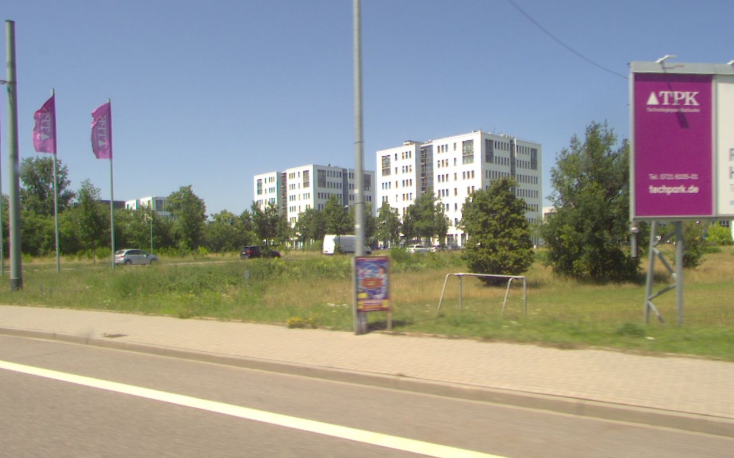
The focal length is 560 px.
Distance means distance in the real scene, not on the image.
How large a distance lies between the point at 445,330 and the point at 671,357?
10.6 ft

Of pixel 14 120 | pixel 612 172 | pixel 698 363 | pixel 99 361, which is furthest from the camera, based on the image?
pixel 612 172

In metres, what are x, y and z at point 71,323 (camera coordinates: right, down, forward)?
(-5.81, 1.80, 11.05)

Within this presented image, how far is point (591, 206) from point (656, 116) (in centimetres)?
3264

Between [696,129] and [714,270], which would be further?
[714,270]

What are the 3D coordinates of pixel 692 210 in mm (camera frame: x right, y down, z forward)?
(8748, -463, 15151)

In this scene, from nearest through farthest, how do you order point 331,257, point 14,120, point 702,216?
point 702,216, point 14,120, point 331,257

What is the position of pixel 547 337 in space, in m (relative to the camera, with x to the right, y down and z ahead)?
(2.65, 1.53, 8.22)

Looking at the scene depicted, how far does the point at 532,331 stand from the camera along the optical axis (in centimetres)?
876

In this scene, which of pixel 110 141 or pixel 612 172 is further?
pixel 612 172

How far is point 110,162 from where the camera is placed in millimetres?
41152

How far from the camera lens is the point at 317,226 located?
78.6 metres

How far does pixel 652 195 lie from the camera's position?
1498 centimetres

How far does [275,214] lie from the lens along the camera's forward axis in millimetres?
56092

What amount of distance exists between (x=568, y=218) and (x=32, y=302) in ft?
137

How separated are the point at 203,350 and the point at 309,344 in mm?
1553

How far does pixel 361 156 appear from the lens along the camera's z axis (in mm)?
9440

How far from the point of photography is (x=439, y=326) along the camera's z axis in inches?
379

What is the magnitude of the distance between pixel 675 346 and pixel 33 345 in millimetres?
9776

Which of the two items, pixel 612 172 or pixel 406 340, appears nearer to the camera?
pixel 406 340

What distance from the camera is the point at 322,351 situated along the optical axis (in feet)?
26.0

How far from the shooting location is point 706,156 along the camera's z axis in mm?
15254

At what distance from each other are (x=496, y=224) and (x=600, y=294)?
29.6 feet
